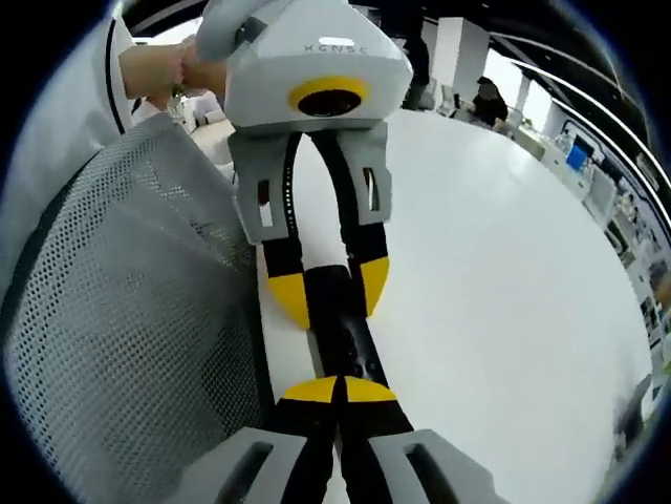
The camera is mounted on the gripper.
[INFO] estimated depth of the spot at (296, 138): 0.107 m
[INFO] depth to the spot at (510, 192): 0.325 m
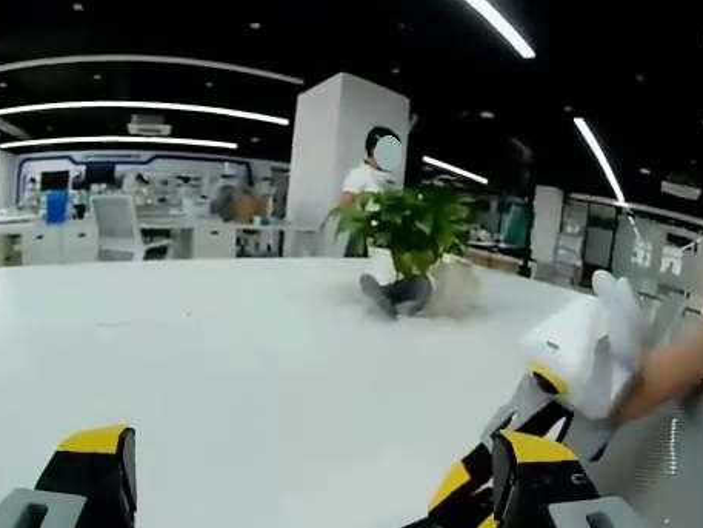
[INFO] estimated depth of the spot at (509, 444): 0.091 m
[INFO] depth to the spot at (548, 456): 0.076 m
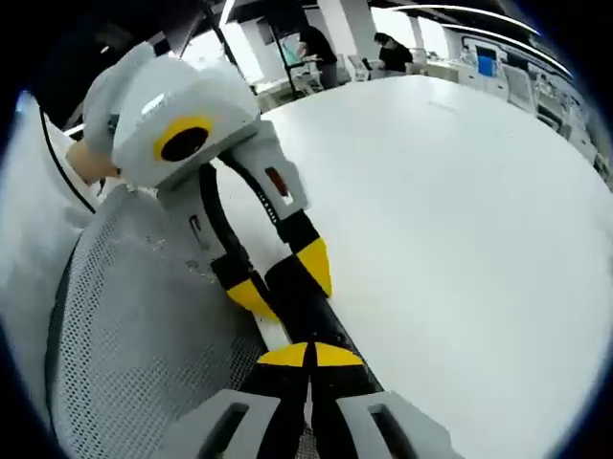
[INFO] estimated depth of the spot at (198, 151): 0.081 m
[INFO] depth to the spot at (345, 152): 0.286 m
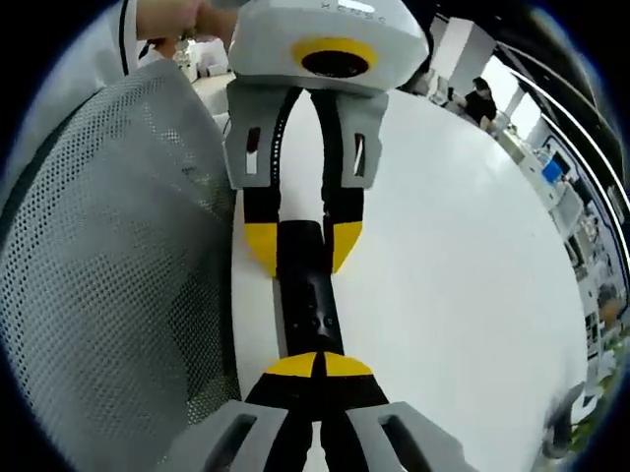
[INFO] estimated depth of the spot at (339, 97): 0.089 m
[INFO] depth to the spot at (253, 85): 0.075 m
